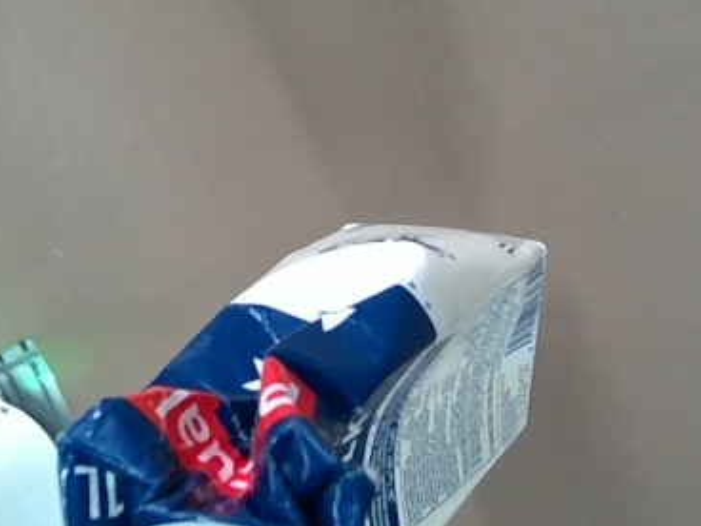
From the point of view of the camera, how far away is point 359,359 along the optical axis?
13.5 centimetres

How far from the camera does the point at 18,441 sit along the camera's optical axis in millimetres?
590

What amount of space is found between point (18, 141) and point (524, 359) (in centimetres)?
47.2

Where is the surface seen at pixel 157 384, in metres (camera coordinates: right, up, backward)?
(-0.035, -0.022, -0.130)

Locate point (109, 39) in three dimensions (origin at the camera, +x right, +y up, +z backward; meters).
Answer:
(-0.162, 0.150, -0.490)

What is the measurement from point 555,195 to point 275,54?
181 mm

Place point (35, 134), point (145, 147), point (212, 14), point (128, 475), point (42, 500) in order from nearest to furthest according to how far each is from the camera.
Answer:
point (128, 475), point (212, 14), point (145, 147), point (35, 134), point (42, 500)

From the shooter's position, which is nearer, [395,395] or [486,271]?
[395,395]

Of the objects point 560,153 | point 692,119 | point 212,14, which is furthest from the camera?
point 212,14

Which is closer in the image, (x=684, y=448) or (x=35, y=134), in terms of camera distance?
(x=684, y=448)

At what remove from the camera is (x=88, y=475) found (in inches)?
4.18

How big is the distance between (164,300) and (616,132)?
318mm

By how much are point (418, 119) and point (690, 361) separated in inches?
7.23

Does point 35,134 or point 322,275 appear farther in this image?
point 35,134

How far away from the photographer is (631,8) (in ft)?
1.117

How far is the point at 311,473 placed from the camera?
104mm

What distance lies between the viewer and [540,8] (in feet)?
1.178

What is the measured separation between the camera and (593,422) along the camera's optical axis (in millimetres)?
391

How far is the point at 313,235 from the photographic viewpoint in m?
0.446

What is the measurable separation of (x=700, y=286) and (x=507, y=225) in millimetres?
96

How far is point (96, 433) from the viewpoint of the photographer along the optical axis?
0.351 ft

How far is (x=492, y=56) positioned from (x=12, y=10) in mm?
360

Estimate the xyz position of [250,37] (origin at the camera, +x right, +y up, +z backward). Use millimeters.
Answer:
(-60, 134, -438)
